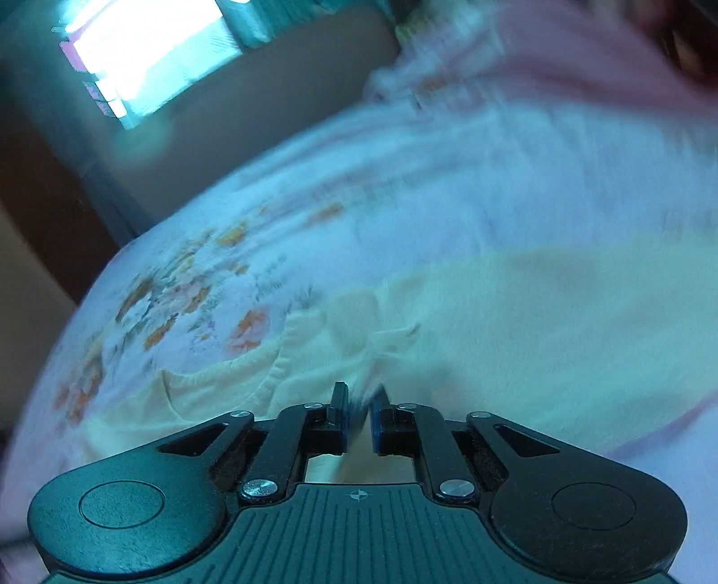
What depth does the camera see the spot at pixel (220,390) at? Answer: 25.6cm
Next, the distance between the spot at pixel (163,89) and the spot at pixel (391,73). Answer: 148.8cm
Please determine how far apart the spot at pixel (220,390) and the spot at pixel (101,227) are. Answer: 206.9cm
